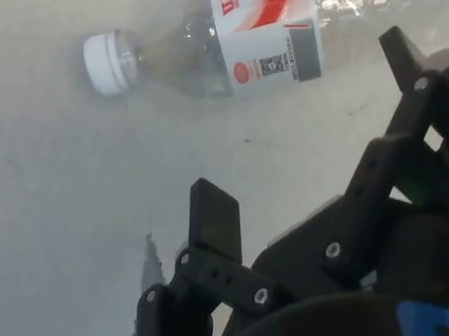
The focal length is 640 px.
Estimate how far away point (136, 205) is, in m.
0.449
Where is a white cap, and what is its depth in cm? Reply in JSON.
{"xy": [105, 64], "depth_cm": 33.9}
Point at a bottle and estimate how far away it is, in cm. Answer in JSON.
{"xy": [267, 22], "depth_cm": 30.8}
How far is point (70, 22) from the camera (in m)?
0.367
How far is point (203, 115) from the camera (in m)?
0.411
